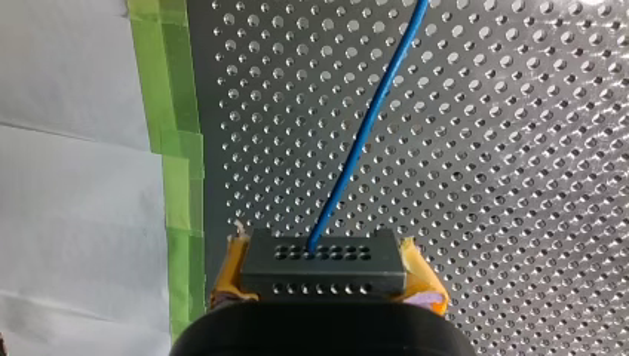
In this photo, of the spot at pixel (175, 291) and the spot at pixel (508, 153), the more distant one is the spot at pixel (175, 291).
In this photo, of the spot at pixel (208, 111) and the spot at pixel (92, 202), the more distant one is the spot at pixel (92, 202).
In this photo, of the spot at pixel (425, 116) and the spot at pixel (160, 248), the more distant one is the spot at pixel (160, 248).
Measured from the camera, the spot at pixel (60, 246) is fifty-one centimetres away.
